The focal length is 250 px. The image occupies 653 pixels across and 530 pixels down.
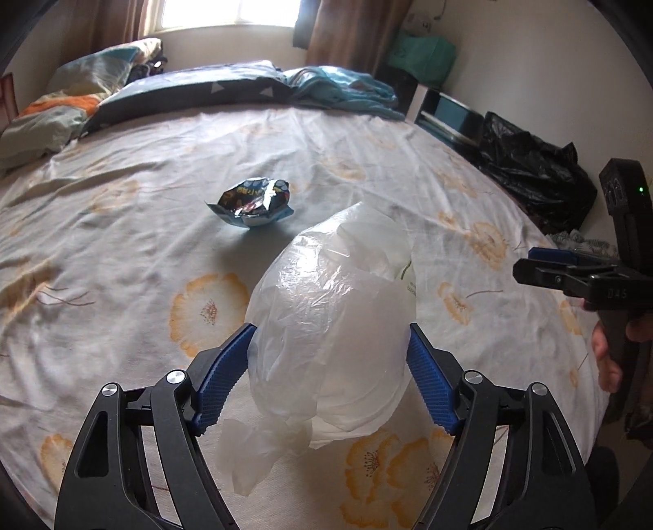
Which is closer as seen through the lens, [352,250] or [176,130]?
[352,250]

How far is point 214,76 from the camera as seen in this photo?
0.567 metres

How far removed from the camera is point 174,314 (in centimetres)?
16.0

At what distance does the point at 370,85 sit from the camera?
77.2 centimetres

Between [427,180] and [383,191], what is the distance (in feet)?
0.407

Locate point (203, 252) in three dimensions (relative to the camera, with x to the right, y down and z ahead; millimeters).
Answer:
(-106, -12, 204)

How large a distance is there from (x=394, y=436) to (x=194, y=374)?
12.9 centimetres

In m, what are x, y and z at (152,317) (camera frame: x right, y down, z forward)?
(-0.128, 0.039, 0.153)

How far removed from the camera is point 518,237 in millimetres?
342

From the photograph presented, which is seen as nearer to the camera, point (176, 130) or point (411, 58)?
point (176, 130)

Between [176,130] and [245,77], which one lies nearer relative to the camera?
[176,130]

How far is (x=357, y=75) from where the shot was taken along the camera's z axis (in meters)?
0.785

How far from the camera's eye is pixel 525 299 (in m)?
0.238

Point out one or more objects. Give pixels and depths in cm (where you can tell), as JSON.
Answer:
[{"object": "white plastic bag", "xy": [332, 321], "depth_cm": 8.0}, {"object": "crumpled blue snack wrapper", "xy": [255, 202], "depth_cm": 21.5}, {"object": "black refuse sack", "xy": [538, 179]}]

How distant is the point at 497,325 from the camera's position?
0.670 ft

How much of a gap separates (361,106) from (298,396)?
791mm

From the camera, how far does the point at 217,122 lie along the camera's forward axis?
447 mm
